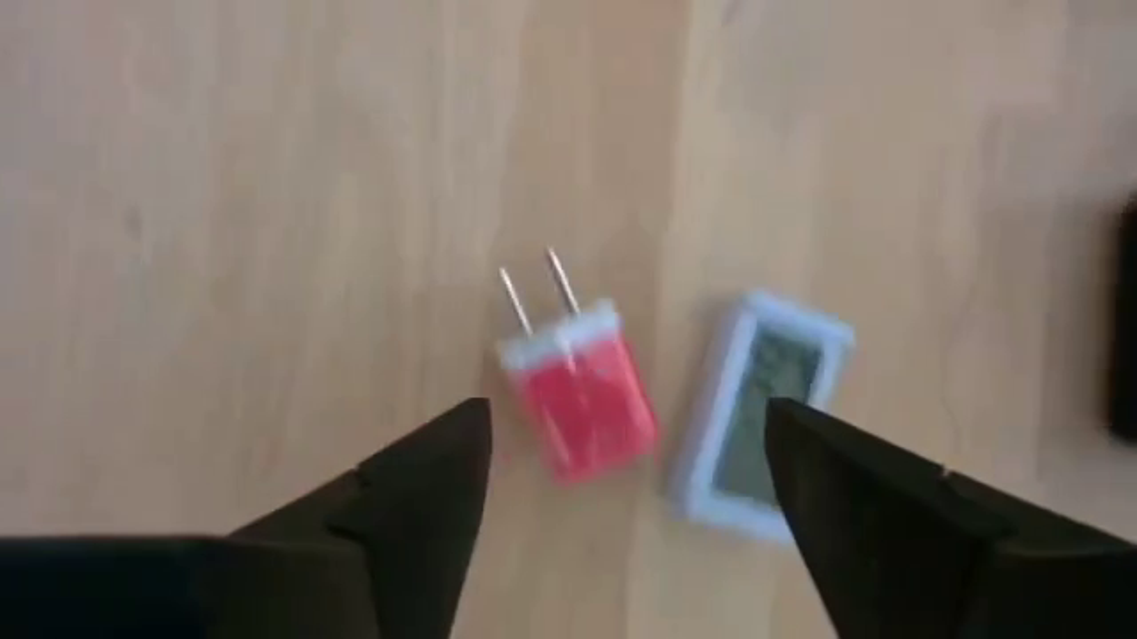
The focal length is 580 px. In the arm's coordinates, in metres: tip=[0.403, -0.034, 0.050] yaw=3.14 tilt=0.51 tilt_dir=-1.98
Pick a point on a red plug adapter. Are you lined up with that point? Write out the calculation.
Red plug adapter: pixel (583, 394)
Going straight down, the gripper lands at: (599, 414)
Error right in the picture ≈ -0.003 m
Error up in the picture ≈ 0.004 m
Picture right, in the arm's axes = (cos(yaw), sin(yaw)) = (cos(3.14), sin(3.14)) = (-1.000, 0.002)
Picture up, in the arm's axes = (-sin(yaw), cos(yaw)) = (-0.002, -1.000)
Move = error right × picture right + error up × picture up = -0.003 × (-1.000, 0.002) + 0.004 × (-0.002, -1.000) = (0.003, -0.004) m
New position = tip + move = (0.403, -0.034) + (0.003, -0.004) = (0.406, -0.038) m
Distance to move = √(0.003² + (-0.004)²) = 0.005 m
Lined up (within 0.02 m)? 0.005 < 0.02, so yes
